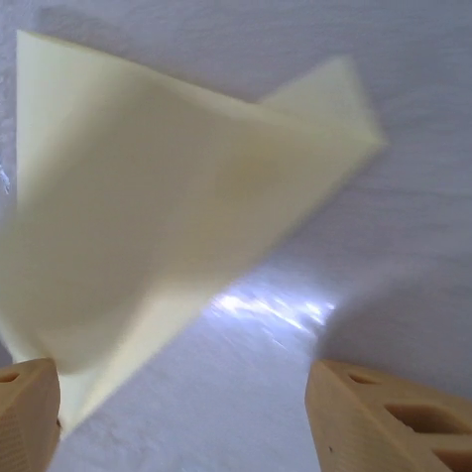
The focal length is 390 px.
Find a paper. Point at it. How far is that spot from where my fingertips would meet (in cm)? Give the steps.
Where the fingertips would meet: at (184, 376), depth ≈ 9.4 cm
Paper: at (160, 182), depth ≈ 9.2 cm
Ahead = object depth - fingertip depth = 9.2 - 9.4 = -0.2 cm
Right of the fingertips ≈ -0.6 cm
Down from the fingertips ≈ -4.6 cm
Total distance = sqrt(ahead^2 + right^2 + down^2) = sqrt((-0.2)^2 + (-0.6)^2 + (-4.6)^2) = 4.6 cm
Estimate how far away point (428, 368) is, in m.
0.084
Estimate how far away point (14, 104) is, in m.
0.103
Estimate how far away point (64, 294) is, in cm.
11.7
